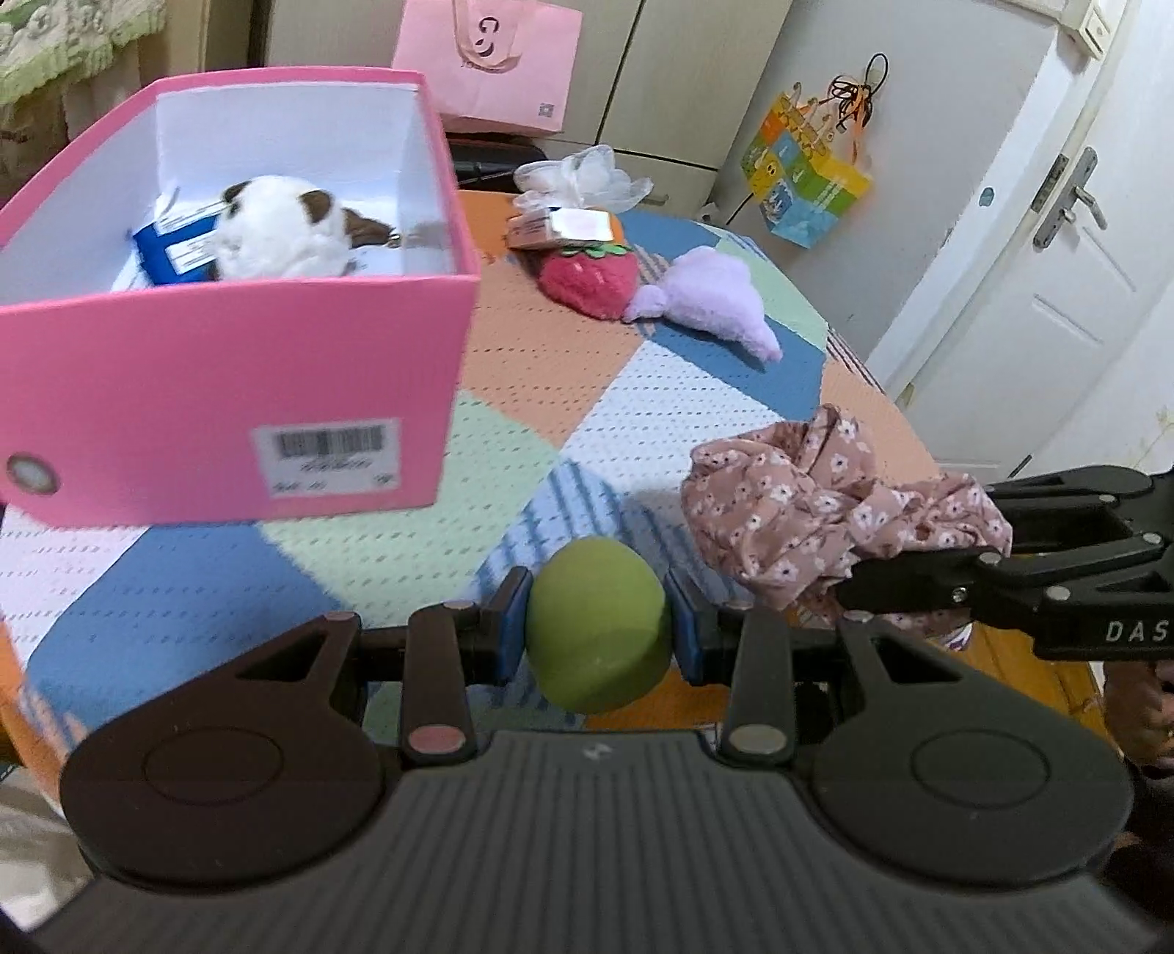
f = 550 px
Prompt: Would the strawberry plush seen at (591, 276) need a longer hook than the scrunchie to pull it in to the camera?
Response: yes

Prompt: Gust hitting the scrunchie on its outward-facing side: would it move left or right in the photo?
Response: left

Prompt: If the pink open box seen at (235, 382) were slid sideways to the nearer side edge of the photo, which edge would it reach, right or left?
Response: left

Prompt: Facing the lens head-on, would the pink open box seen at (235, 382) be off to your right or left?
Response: right

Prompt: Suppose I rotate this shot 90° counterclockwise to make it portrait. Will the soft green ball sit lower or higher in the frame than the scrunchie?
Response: lower

